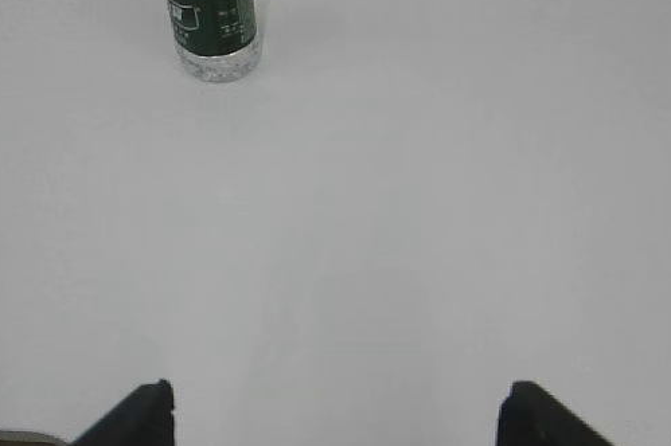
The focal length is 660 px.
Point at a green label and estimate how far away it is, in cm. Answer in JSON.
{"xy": [214, 22], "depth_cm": 43.2}
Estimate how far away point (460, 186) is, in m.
0.432
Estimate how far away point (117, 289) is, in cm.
38.4
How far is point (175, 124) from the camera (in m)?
0.455
